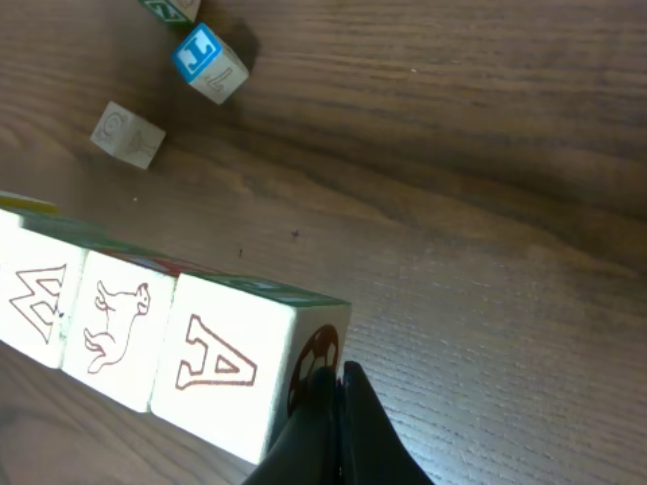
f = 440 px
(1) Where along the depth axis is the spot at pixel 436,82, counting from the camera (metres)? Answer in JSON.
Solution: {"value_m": 0.227}
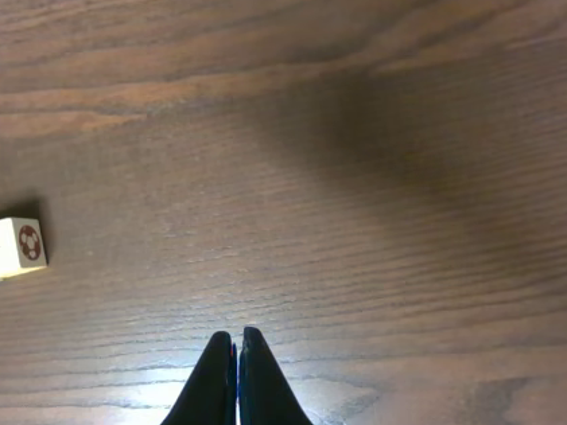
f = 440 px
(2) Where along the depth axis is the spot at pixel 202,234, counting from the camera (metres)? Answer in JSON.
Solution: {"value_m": 0.255}
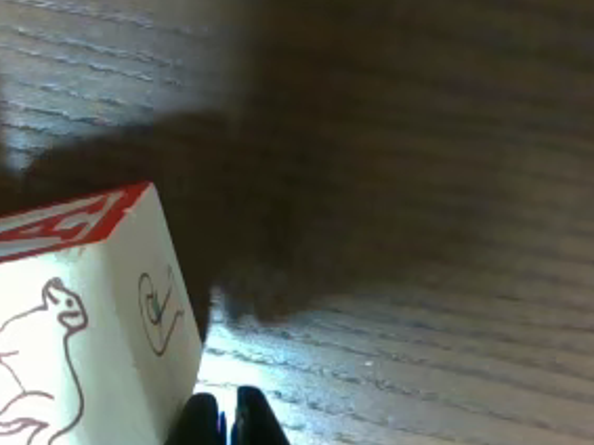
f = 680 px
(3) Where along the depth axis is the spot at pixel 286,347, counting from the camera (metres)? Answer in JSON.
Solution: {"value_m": 0.113}
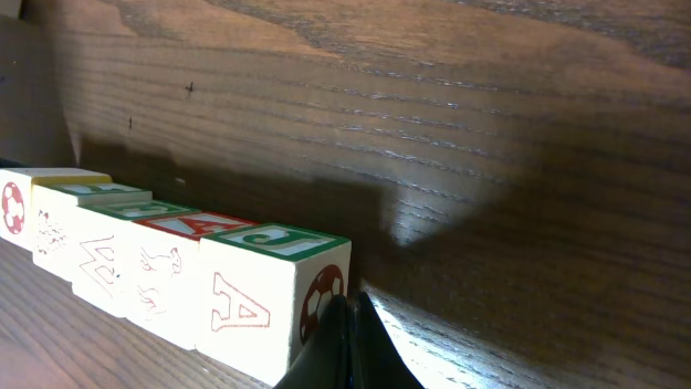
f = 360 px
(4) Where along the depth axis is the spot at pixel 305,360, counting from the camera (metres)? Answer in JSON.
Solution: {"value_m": 0.061}
